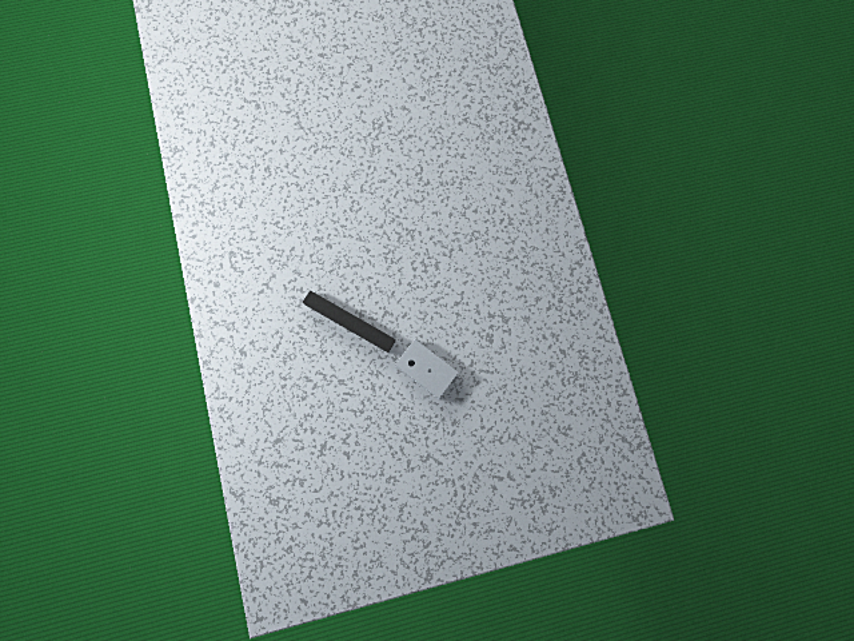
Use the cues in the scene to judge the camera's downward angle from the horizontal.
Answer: About 79°.
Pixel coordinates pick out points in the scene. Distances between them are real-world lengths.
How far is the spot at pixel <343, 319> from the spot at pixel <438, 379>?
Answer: About 5.3 inches.
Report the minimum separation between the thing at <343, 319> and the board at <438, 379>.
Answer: About 0.6 inches.
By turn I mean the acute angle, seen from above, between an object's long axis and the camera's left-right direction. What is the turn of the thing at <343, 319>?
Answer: About 30°.
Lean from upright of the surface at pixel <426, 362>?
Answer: About 89°.
